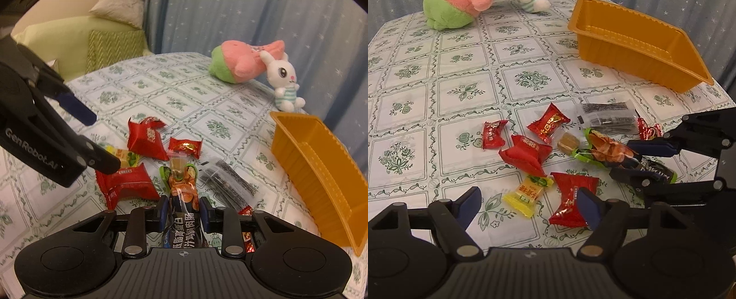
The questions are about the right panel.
The camera is separated from the brown cube candy at x=567, y=142 by 23.3 cm.
The range offset of the pink-and-green plush at x=456, y=2 beyond the black-grey sachet at x=605, y=118 is 5.8 cm.
Of the spot at x=386, y=179 and the spot at x=574, y=18, the shallower in depth is the spot at x=386, y=179.
